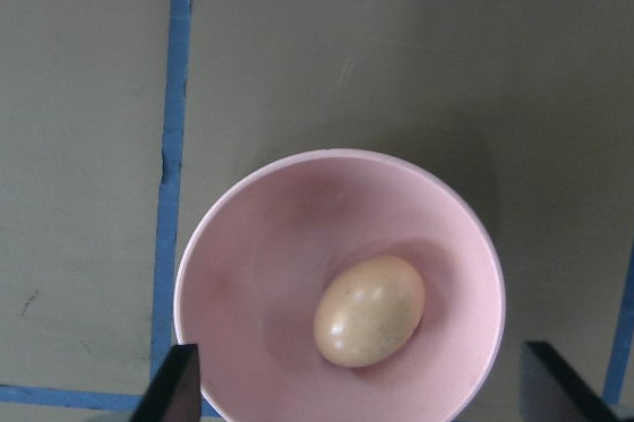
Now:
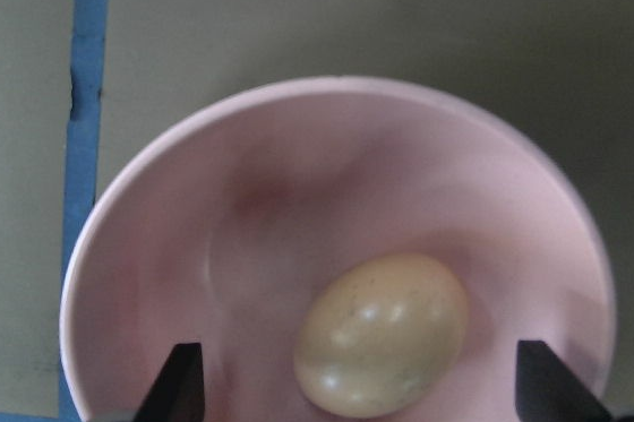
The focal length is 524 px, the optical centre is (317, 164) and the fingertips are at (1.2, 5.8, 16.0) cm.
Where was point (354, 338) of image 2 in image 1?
[350, 312]
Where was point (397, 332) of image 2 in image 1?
[378, 306]
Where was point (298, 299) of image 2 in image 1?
[314, 294]
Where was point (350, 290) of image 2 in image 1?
[346, 282]
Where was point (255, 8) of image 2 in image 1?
[276, 107]
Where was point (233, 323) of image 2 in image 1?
[273, 311]
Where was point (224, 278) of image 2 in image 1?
[265, 282]
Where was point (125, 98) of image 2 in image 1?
[196, 168]
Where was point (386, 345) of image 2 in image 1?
[371, 315]
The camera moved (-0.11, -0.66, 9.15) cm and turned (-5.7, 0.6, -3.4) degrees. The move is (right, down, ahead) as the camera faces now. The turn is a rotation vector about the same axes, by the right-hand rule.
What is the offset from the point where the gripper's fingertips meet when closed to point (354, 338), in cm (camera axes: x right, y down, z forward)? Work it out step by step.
Same point in image 1: (350, 312)
Lens distortion: small
With the camera's turn undone = (350, 312) rotated by (5.7, -0.6, 3.4) degrees = (337, 259)
Shift in y = 259 - 338 = -79 px
Pixels from centre = 259 - 164 = 95 px
Depth = (focal length * move down - pixels from centre * move ahead) / shift = (524 * (-0.66) - 95 * 9.15) / (-79) = (-345.84 - 869.25) / (-79) = -1215.09 / (-79) = 15.4 cm
Right of the camera = (x - centre x) * depth / focal length = (354 - 317) * 15.4 / 524 = 1.1 cm
Down from the camera = (y - centre y) * depth / focal length = (338 - 164) * 15.4 / 524 = 5.1 cm
Offset = (right, down, depth) - fingertips = (1.1, 5.1, 15.4) - (1.2, 5.8, 16.0) = (-0.1, -0.7, -0.6) cm
Is that point where the fingertips would close? yes
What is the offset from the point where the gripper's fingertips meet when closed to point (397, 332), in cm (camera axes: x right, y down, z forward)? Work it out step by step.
Same point in image 1: (378, 306)
Lens distortion: small
With the camera's turn undone = (378, 306) rotated by (5.7, -0.6, 3.4) degrees = (364, 254)
Shift in y = 254 - 332 = -78 px
Pixels from centre = 254 - 164 = 90 px
Depth = (focal length * move down - pixels from centre * move ahead) / shift = (524 * (-0.66) - 90 * 9.15) / (-78) = (-345.84 - 823.5) / (-78) = -1169.34 / (-78) = 15.0 cm
Right of the camera = (x - centre x) * depth / focal length = (397 - 317) * 15.0 / 524 = 2.3 cm
Down from the camera = (y - centre y) * depth / focal length = (332 - 164) * 15.0 / 524 = 4.8 cm
Offset = (right, down, depth) - fingertips = (2.3, 4.8, 15.0) - (1.2, 5.8, 16.0) = (1.1, -1.0, -1.0) cm
Is that point where the fingertips would close? maybe
